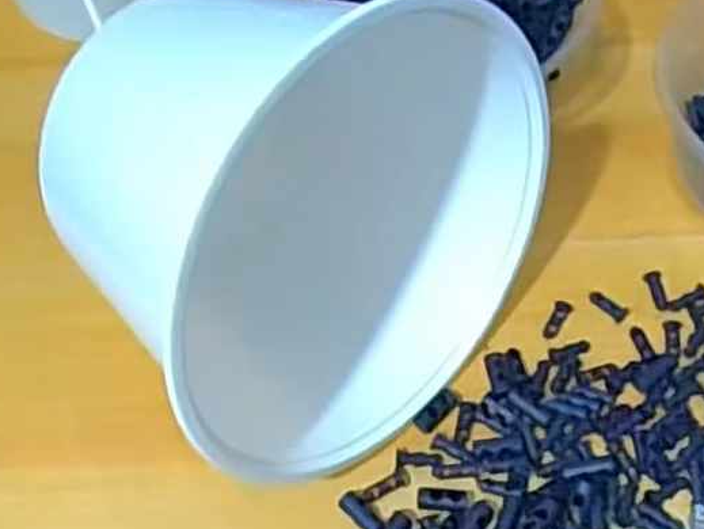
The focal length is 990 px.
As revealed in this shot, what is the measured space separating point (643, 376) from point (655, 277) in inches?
1.85

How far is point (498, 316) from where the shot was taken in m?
0.40

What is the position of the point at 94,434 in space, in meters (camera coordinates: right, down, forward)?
(-0.104, 0.069, 0.396)

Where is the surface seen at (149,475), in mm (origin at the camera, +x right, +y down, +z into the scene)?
(-79, 82, 384)

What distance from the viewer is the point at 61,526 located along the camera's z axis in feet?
1.22

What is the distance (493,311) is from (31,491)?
192 millimetres

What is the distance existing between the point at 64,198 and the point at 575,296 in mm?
206

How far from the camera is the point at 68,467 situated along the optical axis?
0.39 metres

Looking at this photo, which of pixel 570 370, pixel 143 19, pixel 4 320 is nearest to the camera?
pixel 143 19

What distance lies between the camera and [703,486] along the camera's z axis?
35.9 cm

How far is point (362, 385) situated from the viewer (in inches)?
14.78

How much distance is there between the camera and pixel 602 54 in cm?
49.3

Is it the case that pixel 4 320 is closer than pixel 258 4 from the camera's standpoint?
No

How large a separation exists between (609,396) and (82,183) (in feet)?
0.70

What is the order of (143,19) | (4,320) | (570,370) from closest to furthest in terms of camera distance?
(143,19), (570,370), (4,320)

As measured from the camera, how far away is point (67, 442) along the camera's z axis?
39.5cm

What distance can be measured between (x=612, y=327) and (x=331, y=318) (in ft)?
0.37

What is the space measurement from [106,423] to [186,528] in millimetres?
61

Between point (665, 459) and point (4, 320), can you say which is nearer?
point (665, 459)

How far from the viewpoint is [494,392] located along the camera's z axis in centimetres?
38.2

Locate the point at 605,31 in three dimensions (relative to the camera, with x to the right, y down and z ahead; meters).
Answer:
(0.127, -0.116, 0.503)

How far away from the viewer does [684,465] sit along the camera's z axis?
1.193 feet
